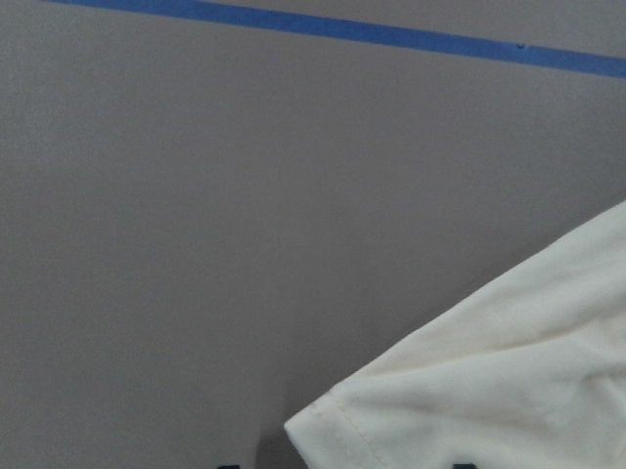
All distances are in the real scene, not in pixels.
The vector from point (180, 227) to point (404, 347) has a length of 3.8 inches.
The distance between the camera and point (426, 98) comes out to 7.6 inches.
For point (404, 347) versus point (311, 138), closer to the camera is point (404, 347).
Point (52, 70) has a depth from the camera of 7.5 inches.
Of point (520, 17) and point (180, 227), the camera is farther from point (520, 17).
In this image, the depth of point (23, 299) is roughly 6.7 inches.
